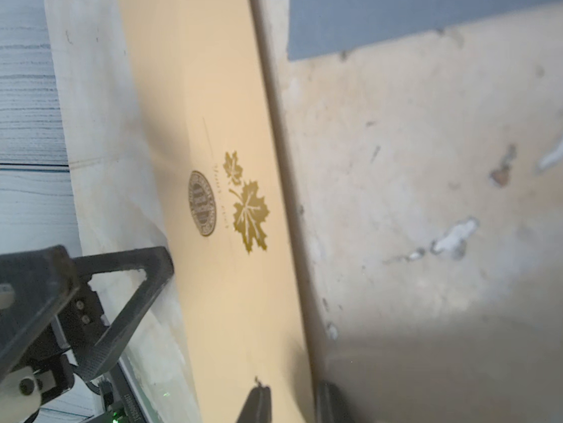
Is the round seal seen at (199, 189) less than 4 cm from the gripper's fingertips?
no
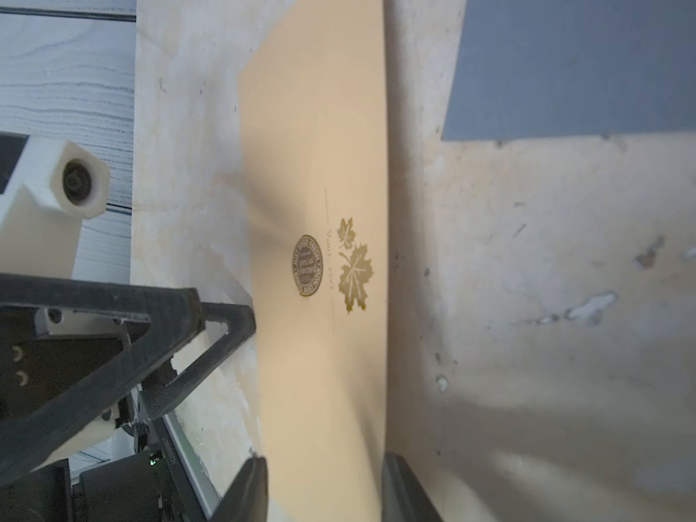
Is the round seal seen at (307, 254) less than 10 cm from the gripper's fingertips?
yes
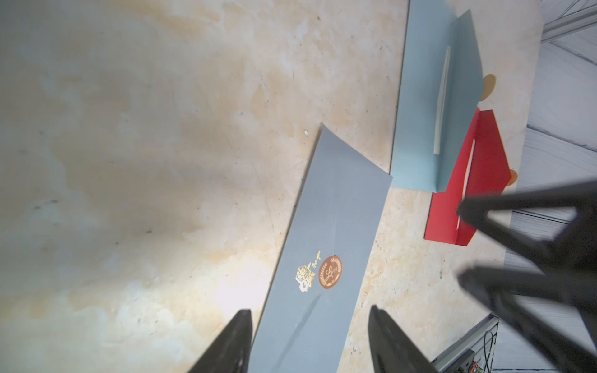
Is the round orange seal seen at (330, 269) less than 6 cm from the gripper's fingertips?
no
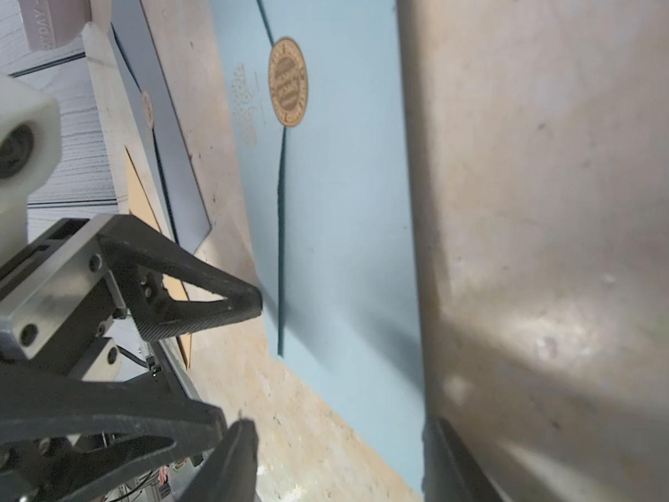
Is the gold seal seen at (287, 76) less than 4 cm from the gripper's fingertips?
no
